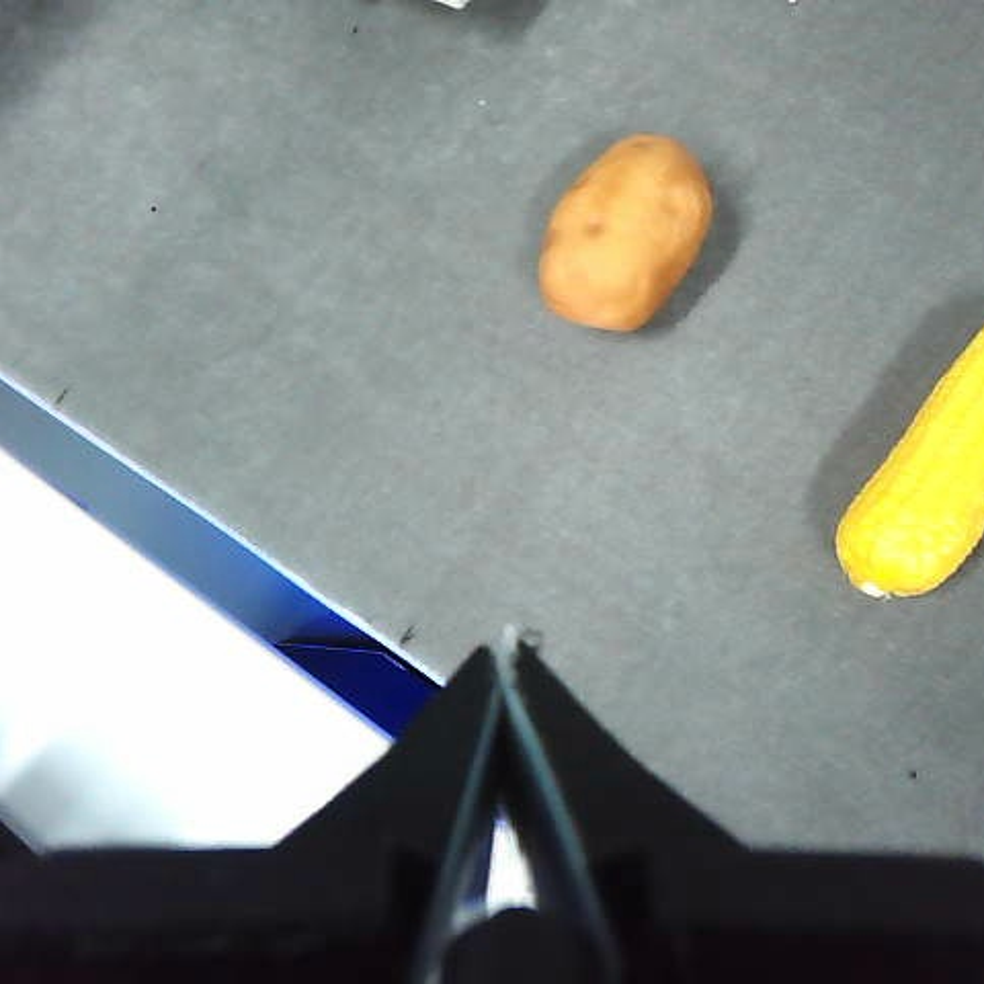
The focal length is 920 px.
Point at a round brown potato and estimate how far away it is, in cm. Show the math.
Position in the image: (628, 230)
Opposite edges: (568, 319), (683, 147)
Size in the image = √((683 - 568)² + (319 - 147)²) = 207 px
Actual size ≈ 8.7 cm
Depth = focal length · actual size / size in the image = 920 · 8.7 / 207 = 38.7 cm
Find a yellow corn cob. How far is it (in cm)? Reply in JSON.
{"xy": [956, 454], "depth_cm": 34.3}
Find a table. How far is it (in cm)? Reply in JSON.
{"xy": [349, 308], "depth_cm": 45.2}
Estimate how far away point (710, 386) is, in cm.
41.1
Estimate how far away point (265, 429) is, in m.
0.440
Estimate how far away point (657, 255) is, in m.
0.382
